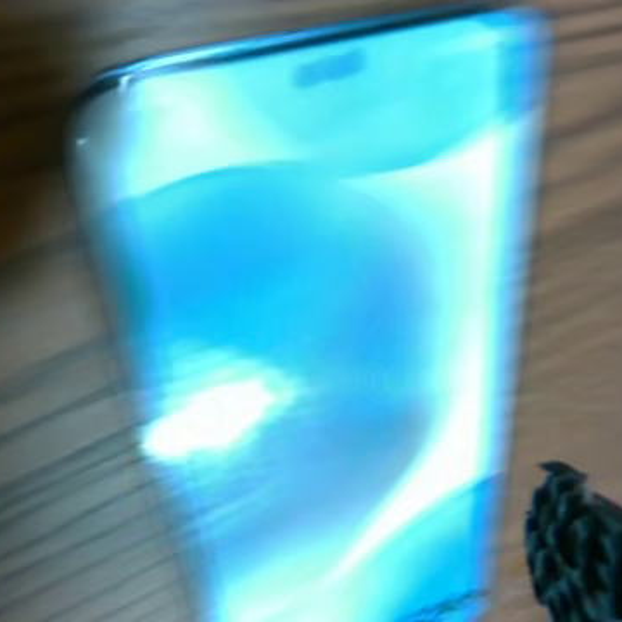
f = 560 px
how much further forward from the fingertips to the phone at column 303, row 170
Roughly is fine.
2 cm.
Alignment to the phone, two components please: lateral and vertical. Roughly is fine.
Right 1 cm, then up 5 cm.
